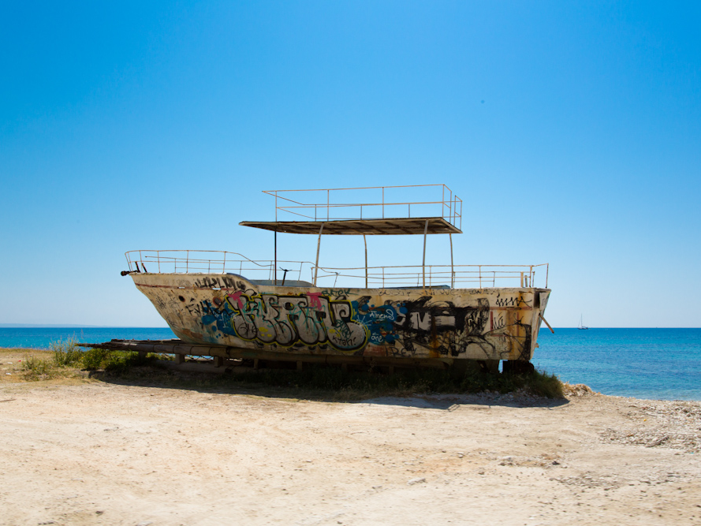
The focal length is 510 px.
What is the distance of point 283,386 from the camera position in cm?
1428

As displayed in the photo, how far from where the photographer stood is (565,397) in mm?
13152

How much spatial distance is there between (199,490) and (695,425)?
907cm

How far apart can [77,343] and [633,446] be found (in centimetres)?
1667

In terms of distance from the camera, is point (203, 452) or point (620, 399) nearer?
point (203, 452)

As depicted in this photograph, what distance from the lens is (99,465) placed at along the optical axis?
6.96m

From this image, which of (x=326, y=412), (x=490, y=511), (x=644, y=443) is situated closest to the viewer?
(x=490, y=511)

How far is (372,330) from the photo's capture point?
14329 mm

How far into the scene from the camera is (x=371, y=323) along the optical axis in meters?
14.3

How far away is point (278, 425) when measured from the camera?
9747mm

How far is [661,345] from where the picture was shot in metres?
75.5

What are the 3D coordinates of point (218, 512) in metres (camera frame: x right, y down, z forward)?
(-1.40, 2.64, 5.40)

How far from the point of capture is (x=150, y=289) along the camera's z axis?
17.0 meters

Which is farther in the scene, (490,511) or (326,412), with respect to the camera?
(326,412)

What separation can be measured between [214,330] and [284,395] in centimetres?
418

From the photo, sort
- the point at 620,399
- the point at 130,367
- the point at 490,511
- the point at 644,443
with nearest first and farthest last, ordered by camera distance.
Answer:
1. the point at 490,511
2. the point at 644,443
3. the point at 620,399
4. the point at 130,367

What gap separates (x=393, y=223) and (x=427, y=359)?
398 cm

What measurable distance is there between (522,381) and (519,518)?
842 centimetres

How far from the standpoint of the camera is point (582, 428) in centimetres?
955

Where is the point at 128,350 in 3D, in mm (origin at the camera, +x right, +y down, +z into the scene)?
(-7339, 2900, 16888)

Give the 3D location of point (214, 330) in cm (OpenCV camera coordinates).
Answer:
(-428, 215, 1612)

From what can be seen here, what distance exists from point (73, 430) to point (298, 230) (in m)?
9.23

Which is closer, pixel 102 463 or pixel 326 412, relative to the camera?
pixel 102 463
